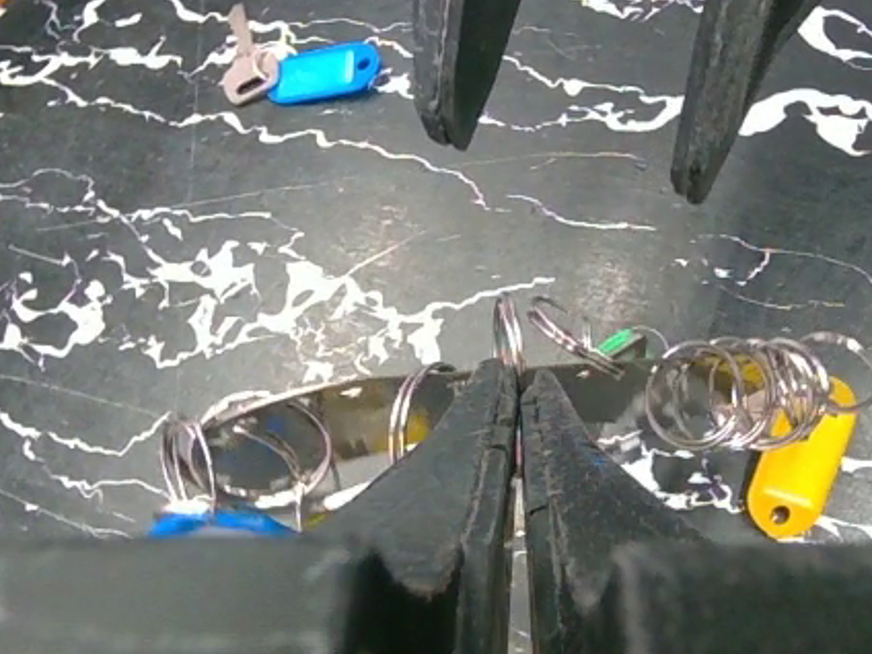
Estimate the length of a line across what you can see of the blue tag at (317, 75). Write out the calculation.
Physical size ≈ 4.2 cm
Opposite edges: (276, 84), (378, 63)
Size in the image = sqrt((378 - 276)^2 + (84 - 63)^2) = 104 px
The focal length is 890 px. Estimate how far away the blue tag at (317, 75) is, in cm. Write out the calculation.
Depth = focal length * physical size / size in the image = 890 * 4.2 / 104 = 35.9 cm
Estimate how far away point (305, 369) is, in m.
0.30
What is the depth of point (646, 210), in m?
0.31
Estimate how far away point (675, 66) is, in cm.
33.4
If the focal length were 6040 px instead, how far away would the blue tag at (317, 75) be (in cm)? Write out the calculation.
Depth = focal length * physical size / size in the image = 6040 * 4.2 / 104 = 243.9 cm
